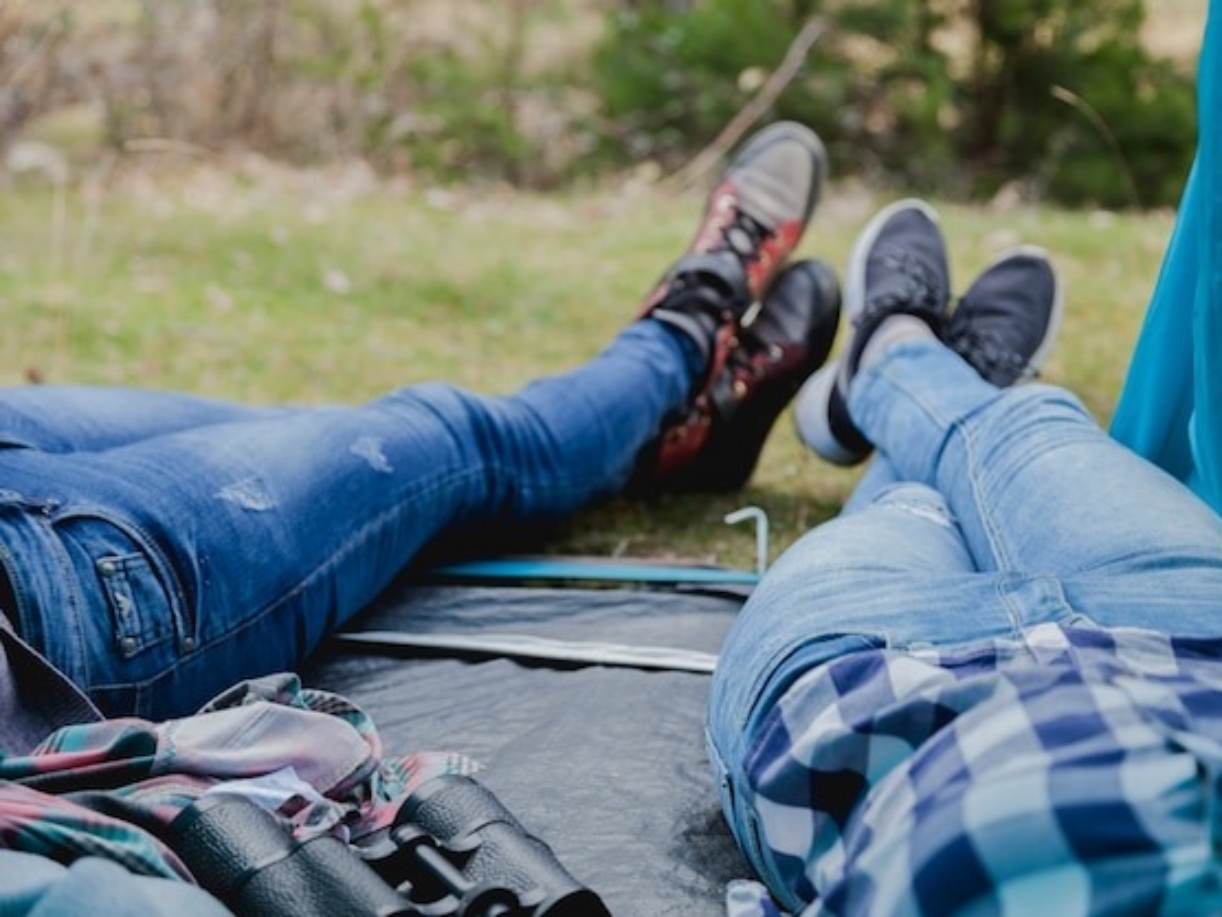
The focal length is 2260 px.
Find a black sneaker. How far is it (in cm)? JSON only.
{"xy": [871, 300], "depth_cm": 213.0}
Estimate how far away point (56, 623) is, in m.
1.518
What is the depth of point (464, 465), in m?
1.890
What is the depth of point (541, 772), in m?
1.656
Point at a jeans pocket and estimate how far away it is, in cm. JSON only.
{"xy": [124, 590], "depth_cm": 155.7}
